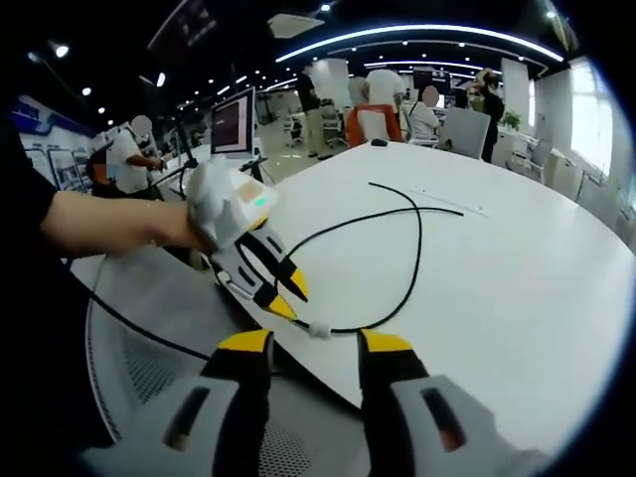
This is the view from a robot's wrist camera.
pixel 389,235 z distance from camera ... 18.2in
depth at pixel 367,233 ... 18.9in
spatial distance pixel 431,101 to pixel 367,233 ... 101.0in
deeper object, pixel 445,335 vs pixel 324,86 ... pixel 324,86
